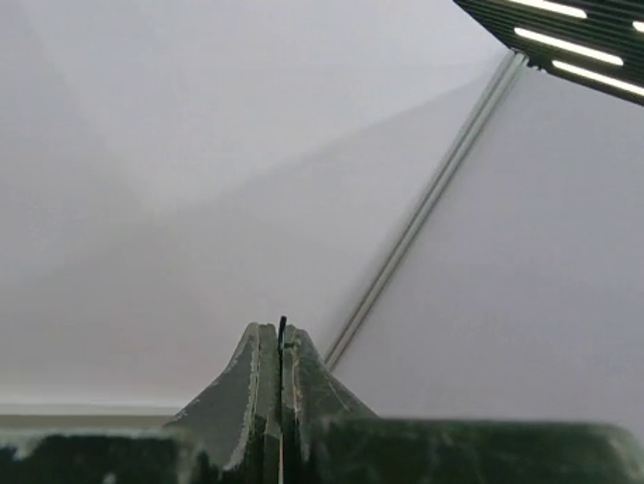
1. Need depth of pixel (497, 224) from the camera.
approx. 1.088 m
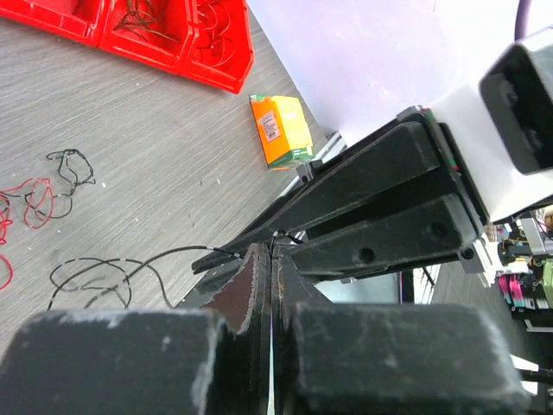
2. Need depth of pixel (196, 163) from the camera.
approx. 0.557 m
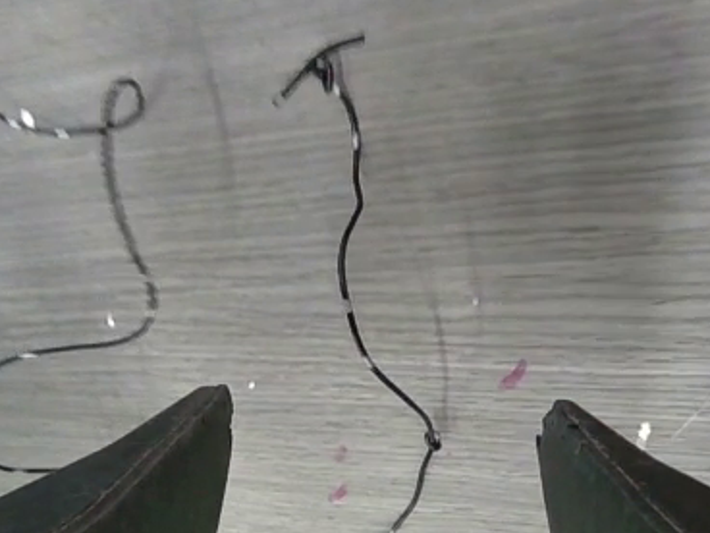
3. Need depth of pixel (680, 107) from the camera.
approx. 0.152 m
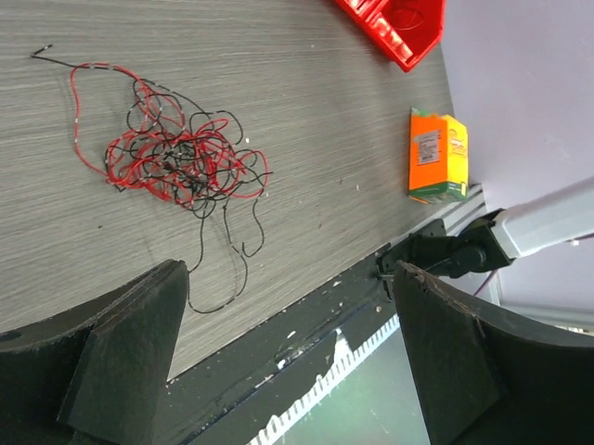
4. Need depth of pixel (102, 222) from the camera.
approx. 0.291 m
